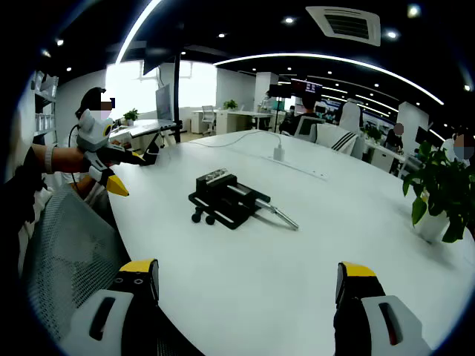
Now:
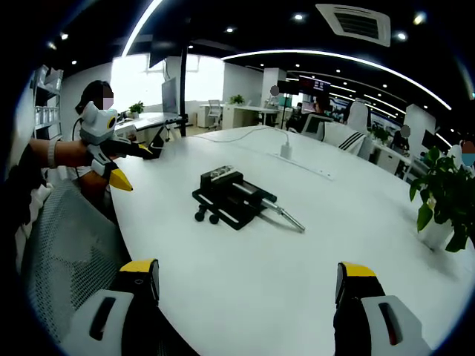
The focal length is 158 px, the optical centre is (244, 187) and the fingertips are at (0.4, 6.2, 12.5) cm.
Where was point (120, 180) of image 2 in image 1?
[117, 186]
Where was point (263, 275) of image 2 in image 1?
[259, 272]
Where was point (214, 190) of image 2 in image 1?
[209, 192]
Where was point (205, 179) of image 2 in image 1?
[201, 183]
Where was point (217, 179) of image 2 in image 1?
[212, 182]
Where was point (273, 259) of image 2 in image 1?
[269, 257]
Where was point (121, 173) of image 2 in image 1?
[117, 179]
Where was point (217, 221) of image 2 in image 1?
[213, 222]
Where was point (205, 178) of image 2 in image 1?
[200, 181]
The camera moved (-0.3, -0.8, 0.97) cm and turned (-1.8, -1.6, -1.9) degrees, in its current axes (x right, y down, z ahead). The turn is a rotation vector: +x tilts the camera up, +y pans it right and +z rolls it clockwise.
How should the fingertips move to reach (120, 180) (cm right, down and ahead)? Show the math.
Match in image 1: (117, 186)
Lens distortion: too large to triangulate
Depth by eye ≈ 20.2 cm
Right of the camera ≈ -20.6 cm
Down from the camera ≈ -1.2 cm
From the fingertips = (right, down, depth) − fingertips = (-20.6, -1.2, 20.2) − (0.4, 6.2, 12.5) = (-21.0, -7.4, 7.7) cm
Would closing now pinch that exact spot? no
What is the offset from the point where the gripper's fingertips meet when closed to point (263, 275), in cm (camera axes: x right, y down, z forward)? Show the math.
Match in image 1: (259, 272)
Lens distortion: too large to triangulate
Depth by eye ≈ 20.2 cm
Right of the camera ≈ 2.7 cm
Down from the camera ≈ 12.7 cm
From the fingertips = (right, down, depth) − fingertips = (2.7, 12.7, 20.2) − (0.4, 6.2, 12.5) = (2.3, 6.5, 7.7) cm
Would closing now pinch that exact spot? no
